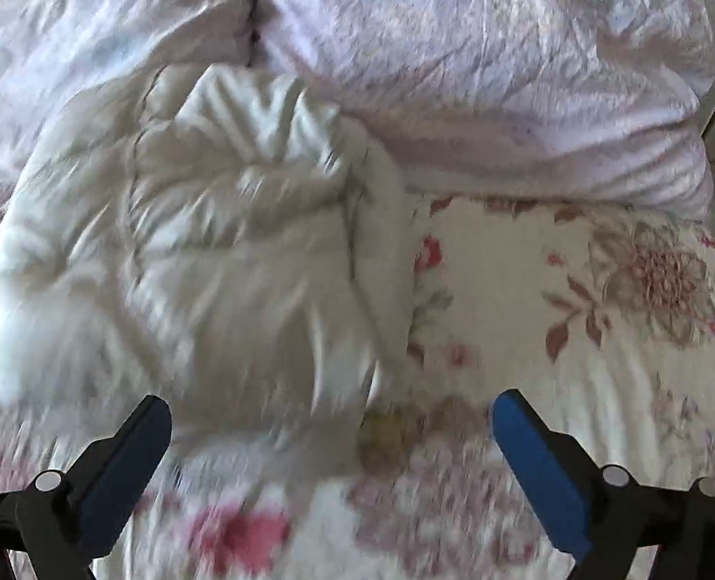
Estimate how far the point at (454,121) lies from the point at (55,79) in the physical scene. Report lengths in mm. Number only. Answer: 458
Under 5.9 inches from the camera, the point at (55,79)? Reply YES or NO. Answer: NO
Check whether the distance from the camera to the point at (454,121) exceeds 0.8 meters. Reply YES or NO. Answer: NO
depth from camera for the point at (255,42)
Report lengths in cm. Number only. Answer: 33.1
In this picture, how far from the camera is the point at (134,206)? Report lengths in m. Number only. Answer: 0.188
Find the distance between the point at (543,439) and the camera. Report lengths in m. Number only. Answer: 0.083
